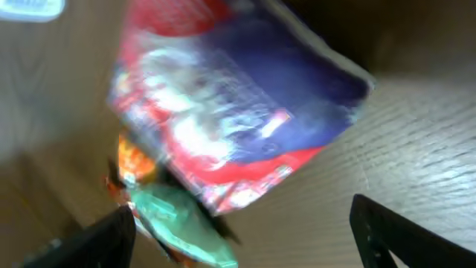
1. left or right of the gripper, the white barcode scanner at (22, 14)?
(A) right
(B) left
(B) left
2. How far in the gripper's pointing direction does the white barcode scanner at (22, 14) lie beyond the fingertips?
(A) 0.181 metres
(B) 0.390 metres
(A) 0.181 metres
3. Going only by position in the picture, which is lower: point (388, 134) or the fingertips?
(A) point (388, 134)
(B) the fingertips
(B) the fingertips
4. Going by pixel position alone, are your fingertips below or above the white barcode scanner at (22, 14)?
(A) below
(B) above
(A) below
